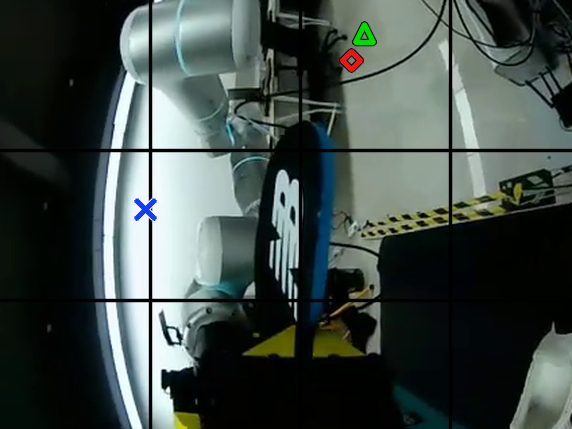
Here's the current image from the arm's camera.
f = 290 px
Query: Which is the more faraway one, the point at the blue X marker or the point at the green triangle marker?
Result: The point at the blue X marker is further.
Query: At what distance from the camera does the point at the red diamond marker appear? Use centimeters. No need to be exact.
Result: 259 centimeters from the camera.
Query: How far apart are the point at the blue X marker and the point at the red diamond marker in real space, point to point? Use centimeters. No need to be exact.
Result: They're about 276 centimeters apart.
